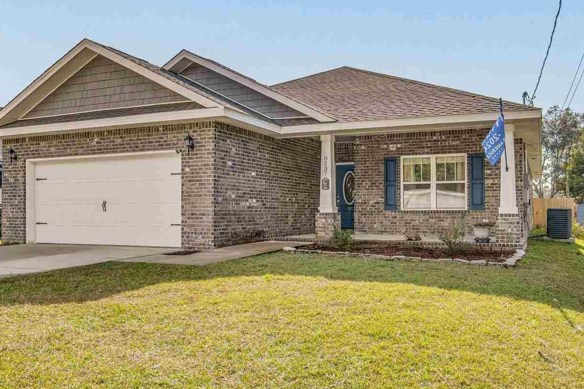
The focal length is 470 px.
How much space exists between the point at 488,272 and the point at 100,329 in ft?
18.7

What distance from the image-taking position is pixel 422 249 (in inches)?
383

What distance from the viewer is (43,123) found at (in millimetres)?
12374

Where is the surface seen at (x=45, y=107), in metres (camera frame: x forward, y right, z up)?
(12.69, -6.29, 2.19)

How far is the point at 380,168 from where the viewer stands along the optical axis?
12.5 m

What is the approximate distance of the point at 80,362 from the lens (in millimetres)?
3557

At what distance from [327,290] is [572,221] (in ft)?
52.4

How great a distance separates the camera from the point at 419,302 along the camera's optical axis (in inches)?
205

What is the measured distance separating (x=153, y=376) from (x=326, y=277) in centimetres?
380

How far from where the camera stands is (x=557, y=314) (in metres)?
4.93

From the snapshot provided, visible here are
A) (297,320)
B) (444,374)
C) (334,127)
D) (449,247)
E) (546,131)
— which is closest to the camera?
(444,374)

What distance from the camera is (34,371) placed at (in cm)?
337

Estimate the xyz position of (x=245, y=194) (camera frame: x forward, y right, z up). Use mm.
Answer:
(11423, -1089, -30)

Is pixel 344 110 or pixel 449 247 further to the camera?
pixel 344 110

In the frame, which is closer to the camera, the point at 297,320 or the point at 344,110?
the point at 297,320

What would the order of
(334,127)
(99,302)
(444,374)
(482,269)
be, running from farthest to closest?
(334,127) → (482,269) → (99,302) → (444,374)

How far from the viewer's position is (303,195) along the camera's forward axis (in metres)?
14.0

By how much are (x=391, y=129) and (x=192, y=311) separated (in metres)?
7.39

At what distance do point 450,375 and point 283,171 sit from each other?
33.2 feet

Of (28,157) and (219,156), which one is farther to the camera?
(28,157)

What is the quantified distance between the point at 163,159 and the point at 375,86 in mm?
6676

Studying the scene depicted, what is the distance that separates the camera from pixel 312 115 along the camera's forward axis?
11.7 metres

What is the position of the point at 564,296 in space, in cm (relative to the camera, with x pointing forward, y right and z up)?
(589, 361, -135)
